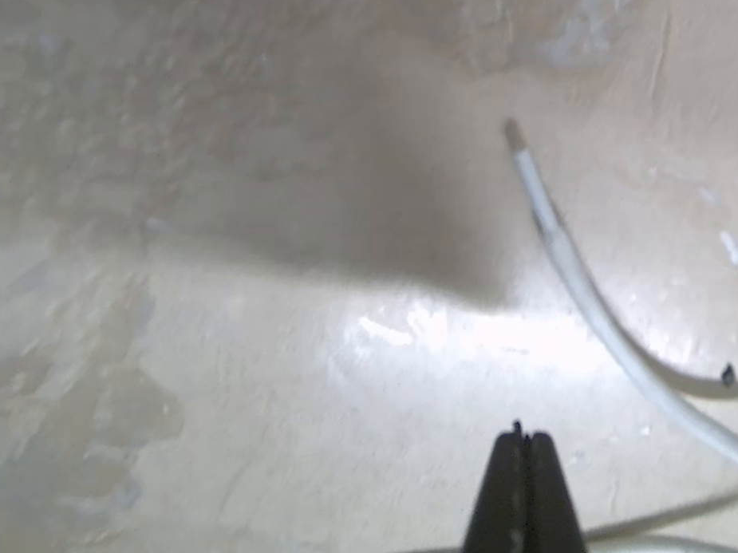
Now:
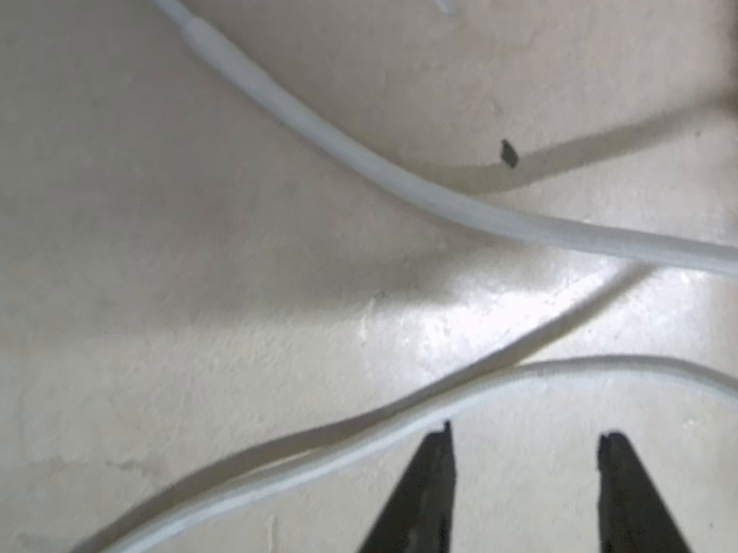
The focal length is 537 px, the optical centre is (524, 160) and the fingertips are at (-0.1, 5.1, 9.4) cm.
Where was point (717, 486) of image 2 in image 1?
out of view
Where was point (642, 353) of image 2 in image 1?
out of view
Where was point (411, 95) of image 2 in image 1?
[678, 313]
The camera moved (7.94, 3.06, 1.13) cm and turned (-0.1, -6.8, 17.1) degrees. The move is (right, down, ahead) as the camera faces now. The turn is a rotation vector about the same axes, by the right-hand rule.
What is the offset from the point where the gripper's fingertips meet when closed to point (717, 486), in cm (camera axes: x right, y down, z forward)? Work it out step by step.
Same point in image 1: out of view, so can't triangulate
Estimated depth ≈ 14.4 cm
Right of the camera ≈ 5.2 cm
Down from the camera ≈ 8.2 cm
From the fingertips = (right, down, depth) - fingertips = (5.2, 8.2, 14.4) - (-0.1, 5.1, 9.4) = (5.3, 3.1, 5.0) cm
Is that point where the fingertips would close? no
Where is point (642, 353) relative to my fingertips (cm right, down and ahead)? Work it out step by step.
Same point in image 1: out of view, so can't triangulate
Estimated depth ≈ 12.9 cm
Right of the camera ≈ 2.9 cm
Down from the camera ≈ 4.4 cm
From the fingertips = (right, down, depth) - fingertips = (2.9, 4.4, 12.9) - (-0.1, 5.1, 9.4) = (3.0, -0.7, 3.5) cm
Is that point where the fingertips would close? no
